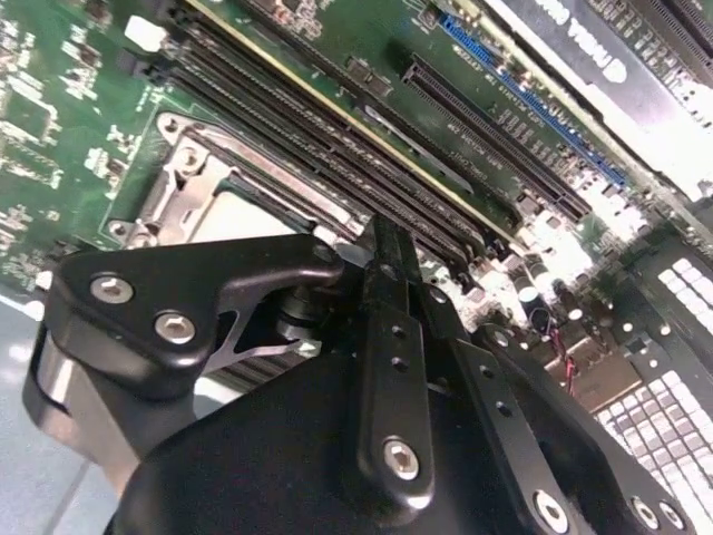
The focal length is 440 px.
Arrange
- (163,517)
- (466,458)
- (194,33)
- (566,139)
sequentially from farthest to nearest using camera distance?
(566,139) > (194,33) > (466,458) > (163,517)

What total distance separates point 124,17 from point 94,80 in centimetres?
2.6

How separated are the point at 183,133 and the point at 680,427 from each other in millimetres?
216

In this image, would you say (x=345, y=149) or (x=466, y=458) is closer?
(x=466, y=458)

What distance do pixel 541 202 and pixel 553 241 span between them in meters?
0.02

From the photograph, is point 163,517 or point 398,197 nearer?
point 163,517

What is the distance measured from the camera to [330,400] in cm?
7.6

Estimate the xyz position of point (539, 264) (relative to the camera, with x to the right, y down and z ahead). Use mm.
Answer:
(82, 0, 194)

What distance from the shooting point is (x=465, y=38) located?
139 millimetres

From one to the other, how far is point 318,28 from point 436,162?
2.42 inches

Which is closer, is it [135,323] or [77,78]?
[135,323]

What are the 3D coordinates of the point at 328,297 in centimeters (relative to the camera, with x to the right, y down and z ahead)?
(-0.7, 0.8, 11.1)

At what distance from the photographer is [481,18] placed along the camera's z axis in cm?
8.2

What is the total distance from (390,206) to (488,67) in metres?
0.06

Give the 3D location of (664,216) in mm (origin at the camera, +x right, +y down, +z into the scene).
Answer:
(128, -20, 180)

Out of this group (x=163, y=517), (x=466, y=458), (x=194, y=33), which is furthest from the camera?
(x=194, y=33)

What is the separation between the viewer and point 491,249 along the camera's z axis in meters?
0.17

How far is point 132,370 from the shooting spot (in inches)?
2.60

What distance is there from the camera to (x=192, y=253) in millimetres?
88

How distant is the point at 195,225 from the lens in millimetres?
181

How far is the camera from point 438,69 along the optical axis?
15.2 cm

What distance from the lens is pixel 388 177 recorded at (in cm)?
17.3

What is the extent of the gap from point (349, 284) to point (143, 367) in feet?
0.20
